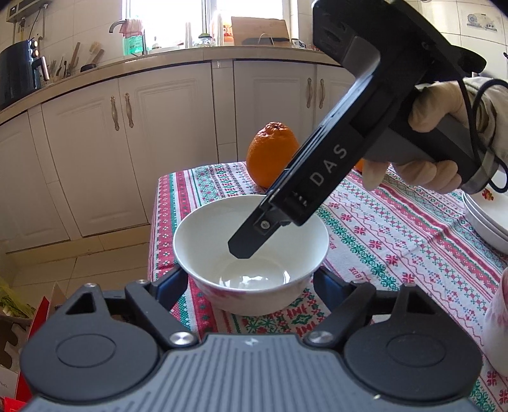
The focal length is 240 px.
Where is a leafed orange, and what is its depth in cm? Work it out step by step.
Pixel: (274, 145)
Edge pixels: (250, 177), (288, 127)
Size in the image = √((288 - 250)² + (177 - 127)²) = 63 px
Actual size ≈ 8.5 cm
Depth = focal length · actual size / size in the image = 240 · 8.5 / 63 = 32.4 cm
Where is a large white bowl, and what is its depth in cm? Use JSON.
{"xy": [214, 266], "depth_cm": 18.2}
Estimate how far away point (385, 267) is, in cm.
20.1
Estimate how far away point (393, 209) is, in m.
0.286
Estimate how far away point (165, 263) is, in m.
0.212
